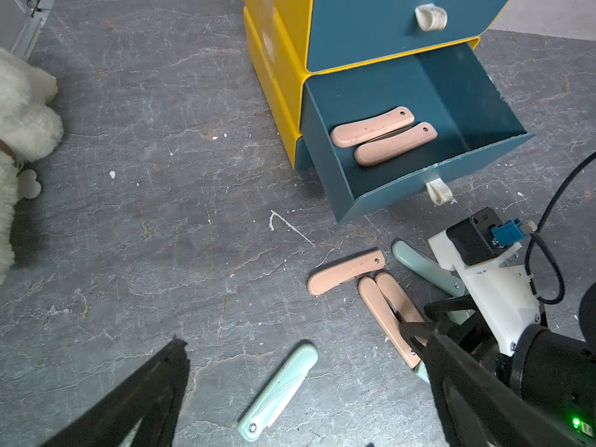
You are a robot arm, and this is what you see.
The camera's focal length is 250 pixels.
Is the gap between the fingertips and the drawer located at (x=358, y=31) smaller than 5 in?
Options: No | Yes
No
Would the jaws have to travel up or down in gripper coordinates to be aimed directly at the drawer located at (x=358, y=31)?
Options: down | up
up
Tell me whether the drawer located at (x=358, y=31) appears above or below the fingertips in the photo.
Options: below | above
above
